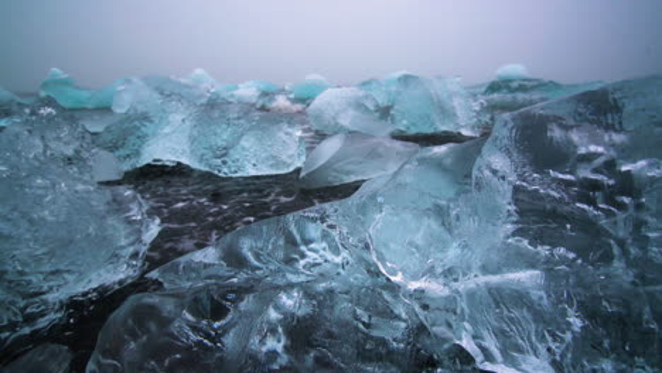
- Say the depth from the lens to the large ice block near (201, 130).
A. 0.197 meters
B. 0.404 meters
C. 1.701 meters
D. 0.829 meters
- C
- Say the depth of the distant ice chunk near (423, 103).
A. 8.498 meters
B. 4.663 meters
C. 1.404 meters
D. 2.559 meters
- D
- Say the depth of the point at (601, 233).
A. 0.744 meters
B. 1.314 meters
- A
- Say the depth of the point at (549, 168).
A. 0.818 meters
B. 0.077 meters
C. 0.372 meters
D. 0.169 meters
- A
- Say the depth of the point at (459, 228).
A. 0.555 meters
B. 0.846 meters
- B
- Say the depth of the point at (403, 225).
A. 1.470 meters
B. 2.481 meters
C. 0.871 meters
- C
